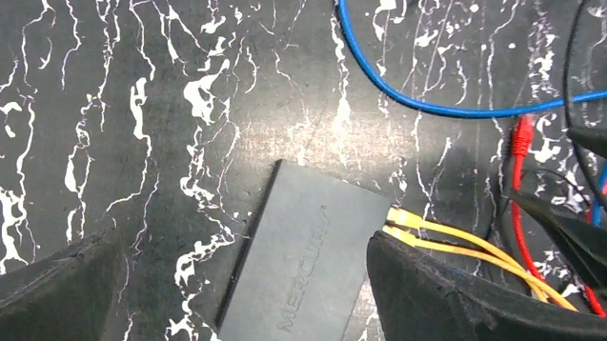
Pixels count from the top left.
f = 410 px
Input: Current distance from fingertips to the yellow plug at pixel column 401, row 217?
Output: 9.5 inches
